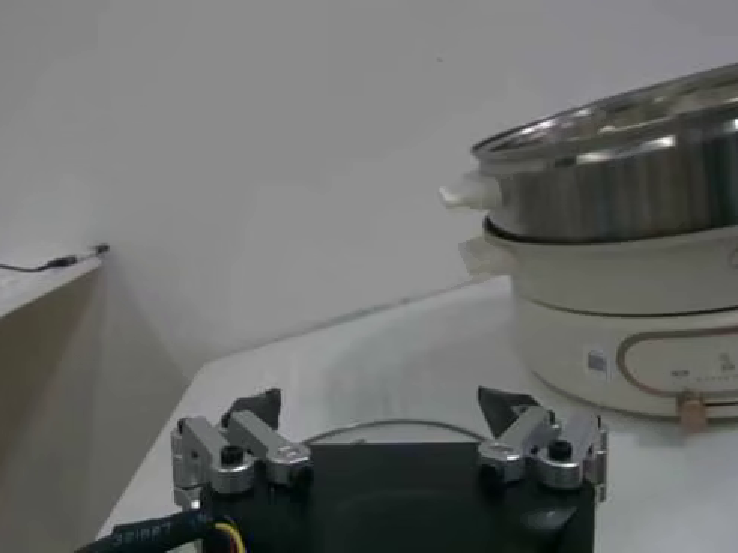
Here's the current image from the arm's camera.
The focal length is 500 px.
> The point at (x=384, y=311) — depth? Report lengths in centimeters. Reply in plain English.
In this image, the depth of the point at (x=384, y=311) is roughly 75.1 centimeters.
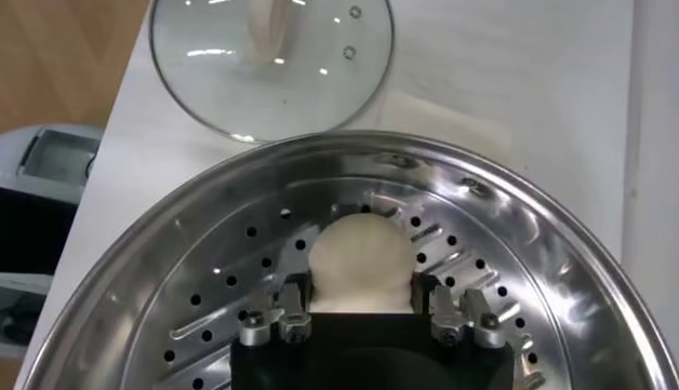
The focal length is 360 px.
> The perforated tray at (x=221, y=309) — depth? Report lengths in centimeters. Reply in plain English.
In this image, the depth of the perforated tray at (x=221, y=309) is roughly 23.2 centimeters.
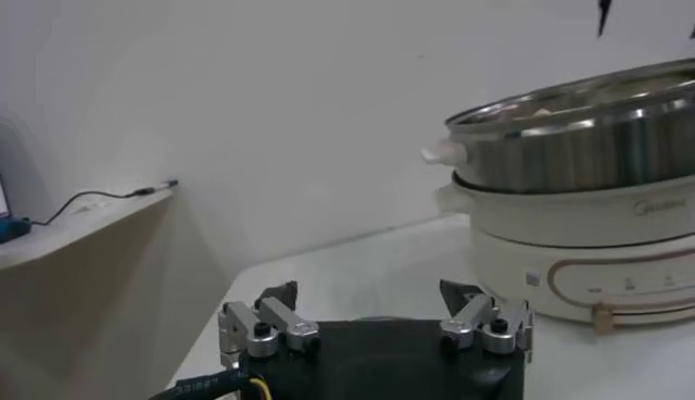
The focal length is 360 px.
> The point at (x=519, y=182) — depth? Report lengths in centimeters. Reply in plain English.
In this image, the depth of the point at (x=519, y=182) is roughly 34.0 centimeters.
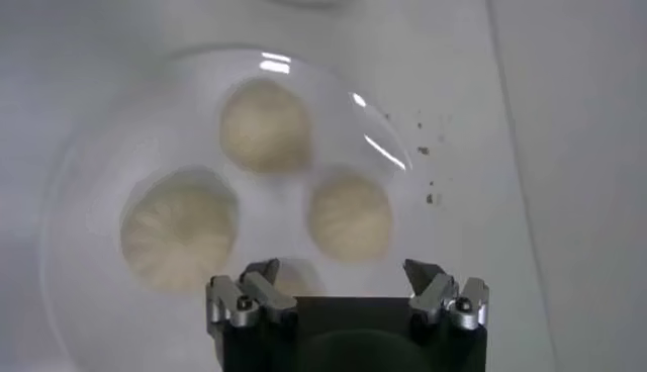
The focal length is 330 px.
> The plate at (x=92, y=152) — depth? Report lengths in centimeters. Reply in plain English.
In this image, the depth of the plate at (x=92, y=152) is roughly 24.5 centimeters.
